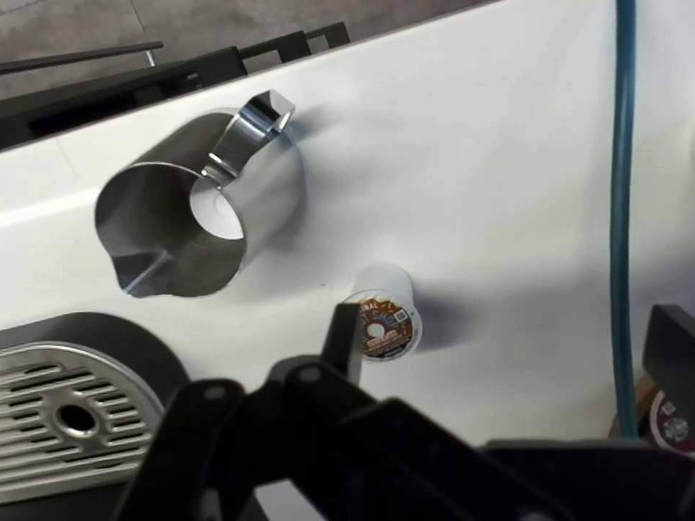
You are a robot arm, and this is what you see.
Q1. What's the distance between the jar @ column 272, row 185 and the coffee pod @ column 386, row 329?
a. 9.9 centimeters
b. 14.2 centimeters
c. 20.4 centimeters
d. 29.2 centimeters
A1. a. 9.9 centimeters

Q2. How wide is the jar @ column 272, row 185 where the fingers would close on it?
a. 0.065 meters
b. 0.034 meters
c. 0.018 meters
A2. a. 0.065 meters

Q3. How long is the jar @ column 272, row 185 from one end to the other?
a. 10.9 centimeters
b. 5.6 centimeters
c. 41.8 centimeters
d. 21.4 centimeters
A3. a. 10.9 centimeters

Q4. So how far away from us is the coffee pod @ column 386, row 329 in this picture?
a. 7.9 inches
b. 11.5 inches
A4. b. 11.5 inches

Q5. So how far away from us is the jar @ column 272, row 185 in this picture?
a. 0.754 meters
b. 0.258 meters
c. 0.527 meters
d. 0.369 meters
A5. b. 0.258 meters

